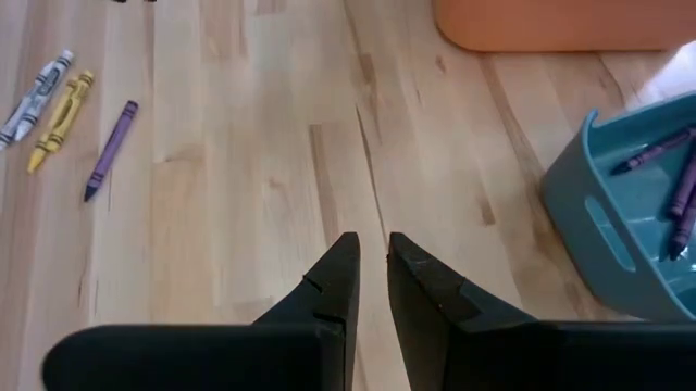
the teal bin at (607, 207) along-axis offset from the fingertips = 8.6cm
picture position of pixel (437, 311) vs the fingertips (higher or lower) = lower
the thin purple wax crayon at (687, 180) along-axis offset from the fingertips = 16.3cm
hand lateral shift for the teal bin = 13.7cm to the right
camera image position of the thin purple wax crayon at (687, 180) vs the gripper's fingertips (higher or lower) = higher
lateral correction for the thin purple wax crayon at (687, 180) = right
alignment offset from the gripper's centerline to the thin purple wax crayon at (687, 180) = 25.6cm to the right; 3.1cm down
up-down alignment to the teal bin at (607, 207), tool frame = 2.1cm down
